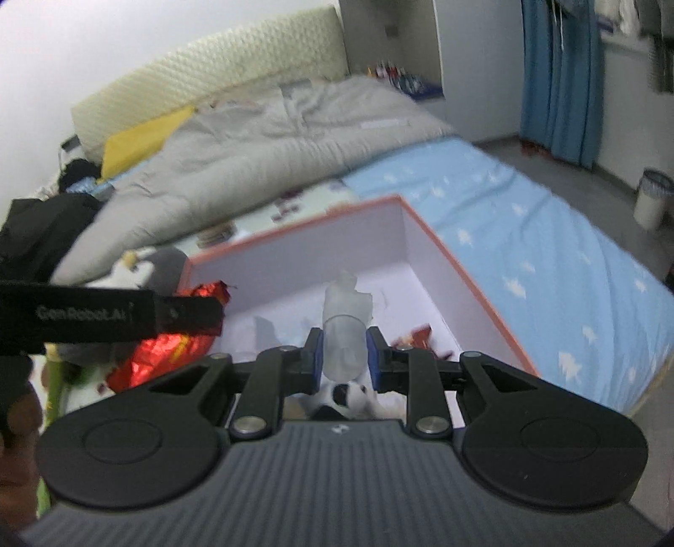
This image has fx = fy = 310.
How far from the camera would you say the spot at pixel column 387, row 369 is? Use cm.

Approximately 10 cm.

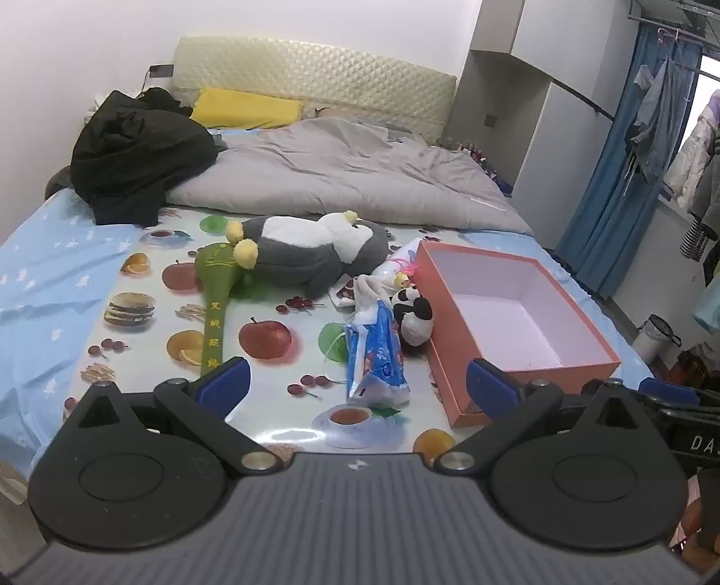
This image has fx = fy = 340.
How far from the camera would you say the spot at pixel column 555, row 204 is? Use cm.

Approximately 218 cm.

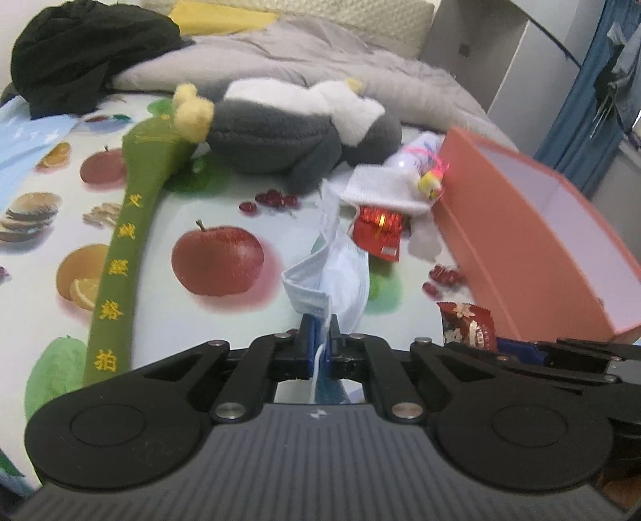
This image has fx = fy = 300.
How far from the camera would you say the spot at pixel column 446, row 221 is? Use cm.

Approximately 37 cm.

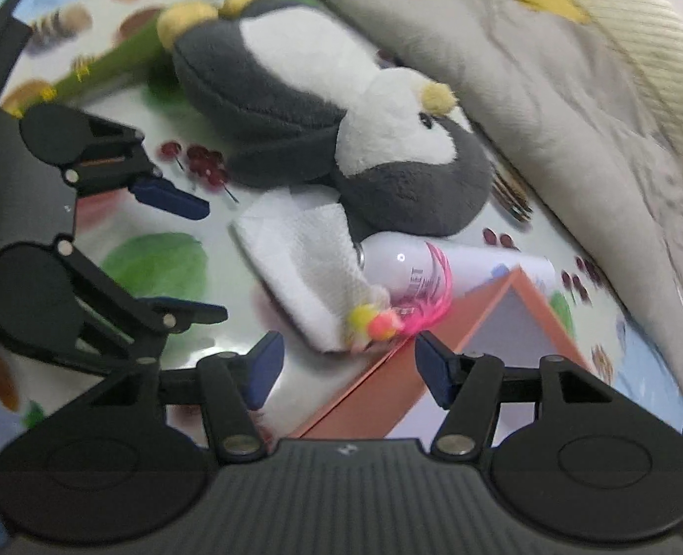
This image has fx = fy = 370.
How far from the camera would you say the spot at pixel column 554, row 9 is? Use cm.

Approximately 97 cm.

